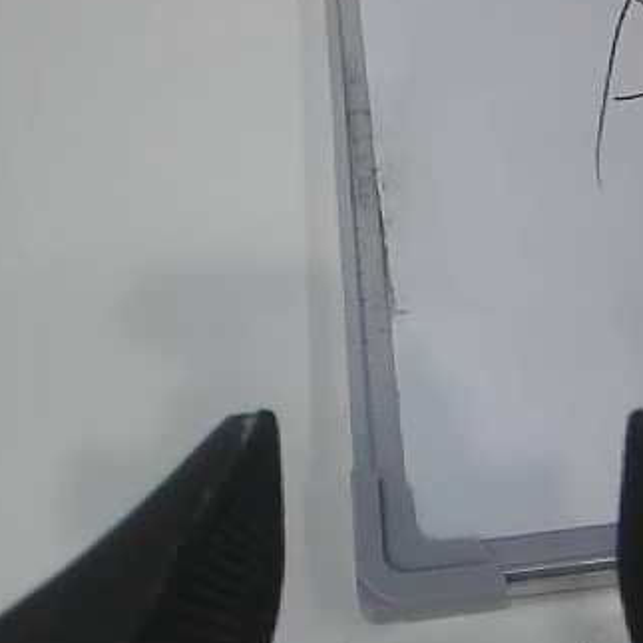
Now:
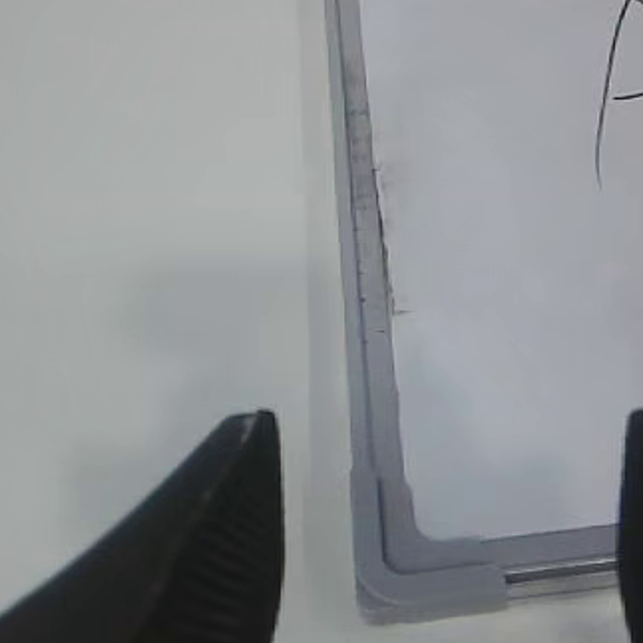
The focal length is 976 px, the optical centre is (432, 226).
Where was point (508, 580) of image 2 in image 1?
[508, 579]
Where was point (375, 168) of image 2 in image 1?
[376, 167]
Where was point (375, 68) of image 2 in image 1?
[376, 69]
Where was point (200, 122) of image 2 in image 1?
[201, 122]
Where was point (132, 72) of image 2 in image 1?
[133, 73]
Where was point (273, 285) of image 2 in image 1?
[274, 285]
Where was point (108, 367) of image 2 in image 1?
[110, 367]
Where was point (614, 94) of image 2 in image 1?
[614, 95]
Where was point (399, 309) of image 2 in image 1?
[399, 309]
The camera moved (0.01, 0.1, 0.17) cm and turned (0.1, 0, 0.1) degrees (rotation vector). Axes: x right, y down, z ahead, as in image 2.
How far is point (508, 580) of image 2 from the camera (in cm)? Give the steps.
In image 1: (508, 579)
Lens distortion: small
With the camera's turn undone = (508, 579) rotated by (-0.1, 0, -0.1) degrees = (509, 581)
Disparity in x = 509 - 508 = 1 px, too small to triangulate
Estimated depth ≈ 31.3 cm
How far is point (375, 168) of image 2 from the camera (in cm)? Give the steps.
In image 1: (376, 167)
Lens distortion: small
With the camera's turn undone = (376, 167) rotated by (-0.1, 0, -0.1) degrees = (376, 169)
Disparity in x = 376 - 375 = 1 px, too small to triangulate
Estimated depth ≈ 43.5 cm
